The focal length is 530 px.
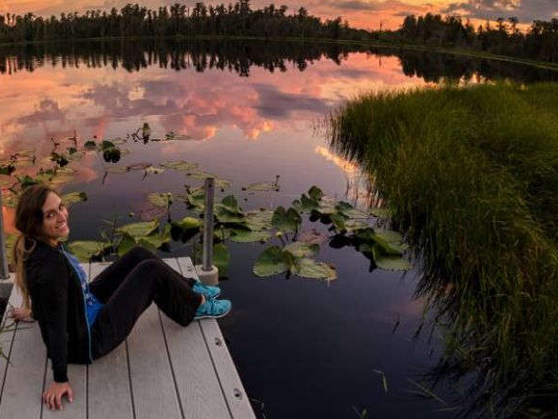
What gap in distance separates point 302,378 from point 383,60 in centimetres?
5733

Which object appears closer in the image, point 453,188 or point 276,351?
point 276,351

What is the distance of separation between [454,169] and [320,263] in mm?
2516

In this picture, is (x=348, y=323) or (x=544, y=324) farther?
(x=348, y=323)

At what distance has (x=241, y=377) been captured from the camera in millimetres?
4996

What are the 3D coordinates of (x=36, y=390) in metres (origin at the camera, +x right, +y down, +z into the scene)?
(-1.61, 1.21, 3.53)

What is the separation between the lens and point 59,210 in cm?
348

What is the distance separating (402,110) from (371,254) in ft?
19.8

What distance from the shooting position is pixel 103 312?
3.83 metres

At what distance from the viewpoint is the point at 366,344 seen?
5.67 metres

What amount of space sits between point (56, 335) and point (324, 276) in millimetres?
4137

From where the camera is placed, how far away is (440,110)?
12826 mm

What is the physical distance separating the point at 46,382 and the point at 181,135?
43.5 feet

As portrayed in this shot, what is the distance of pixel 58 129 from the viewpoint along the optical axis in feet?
53.2

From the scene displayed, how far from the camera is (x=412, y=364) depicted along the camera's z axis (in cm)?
528

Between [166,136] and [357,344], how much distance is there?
38.2 ft

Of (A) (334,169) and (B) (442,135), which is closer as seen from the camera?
(B) (442,135)

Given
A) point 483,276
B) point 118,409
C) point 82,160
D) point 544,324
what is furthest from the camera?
point 82,160

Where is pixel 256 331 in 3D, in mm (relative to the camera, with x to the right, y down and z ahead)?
(-249, 1332, 5817)

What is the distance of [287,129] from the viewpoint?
18.3m

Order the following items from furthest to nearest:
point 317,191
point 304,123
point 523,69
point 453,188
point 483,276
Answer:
1. point 523,69
2. point 304,123
3. point 317,191
4. point 453,188
5. point 483,276

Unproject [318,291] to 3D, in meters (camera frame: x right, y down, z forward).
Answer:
(0.50, 1.04, 6.76)

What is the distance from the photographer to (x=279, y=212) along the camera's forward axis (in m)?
8.49
